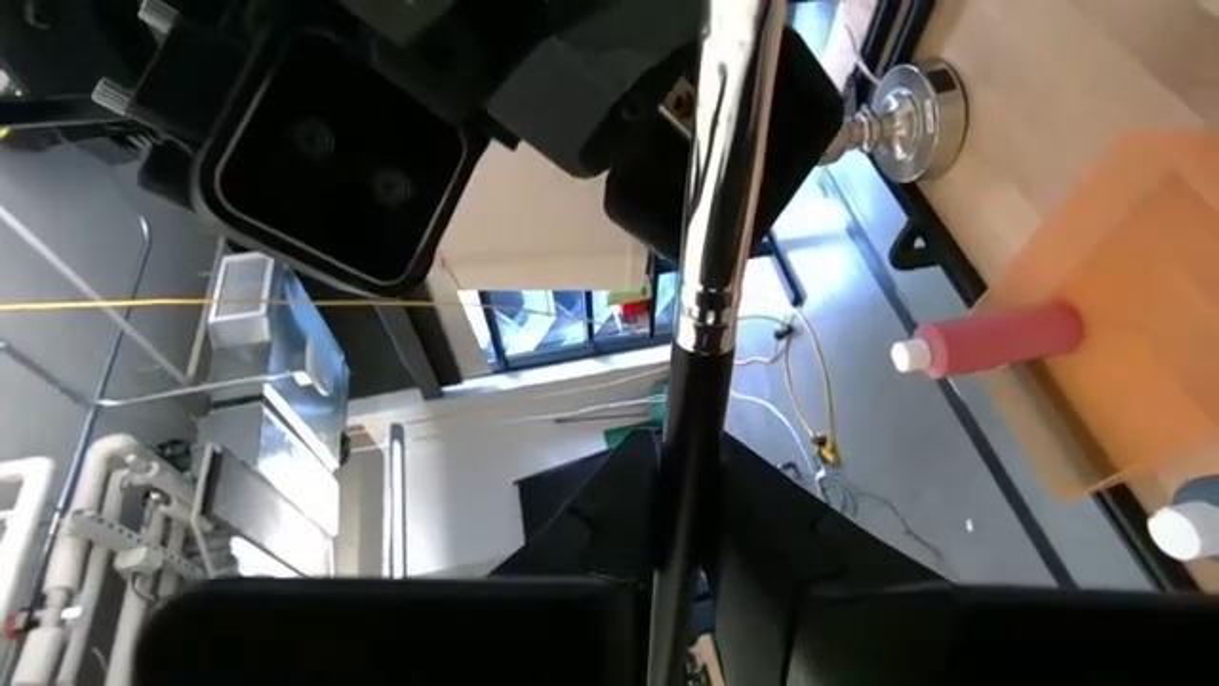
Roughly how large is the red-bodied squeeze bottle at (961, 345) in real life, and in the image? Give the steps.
True span ≈ 16.9 cm
Edges: (894, 358), (1081, 324)
Span in the image = √((1081 − 894)² + (358 − 324)²) = 190 px
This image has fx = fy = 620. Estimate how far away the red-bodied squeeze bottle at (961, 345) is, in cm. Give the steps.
Distance = focal length × true span ÷ span in the image = 620 × 16.9 ÷ 190 = 55.1 cm
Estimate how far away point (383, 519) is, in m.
4.219
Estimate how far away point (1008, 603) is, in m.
0.035
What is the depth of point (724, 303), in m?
0.074
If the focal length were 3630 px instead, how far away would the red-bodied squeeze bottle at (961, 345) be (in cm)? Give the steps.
Distance = focal length × true span ÷ span in the image = 3630 × 16.9 ÷ 190 = 322.9 cm
